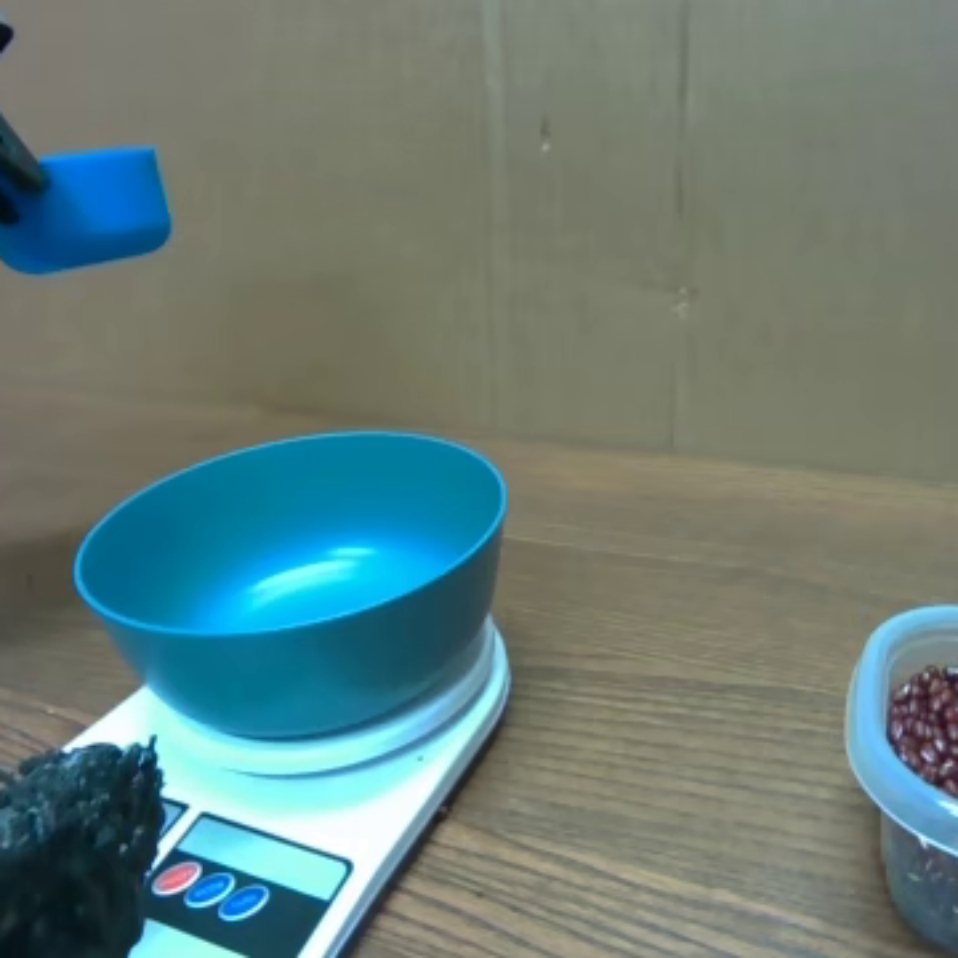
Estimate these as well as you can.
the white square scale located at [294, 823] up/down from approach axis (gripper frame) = 17 cm down
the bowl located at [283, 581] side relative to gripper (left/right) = left
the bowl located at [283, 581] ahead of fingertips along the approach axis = 29 cm
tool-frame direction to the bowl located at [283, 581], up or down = down
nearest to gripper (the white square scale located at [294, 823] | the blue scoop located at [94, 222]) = the white square scale
